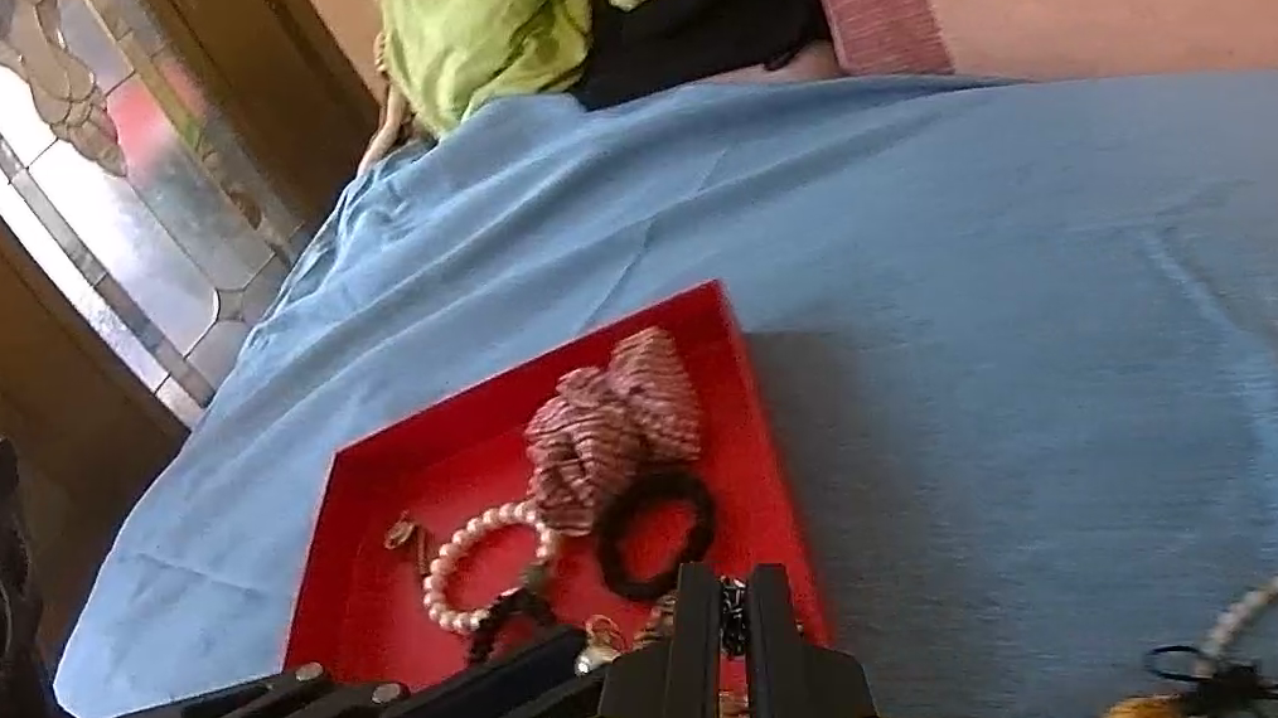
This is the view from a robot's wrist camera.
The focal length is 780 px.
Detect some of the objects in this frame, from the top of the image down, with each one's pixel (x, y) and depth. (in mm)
pink striped scrunchie: [599, 428], 322 mm
black hair tie: [652, 488], 320 mm
pearl bracelet: [455, 549], 341 mm

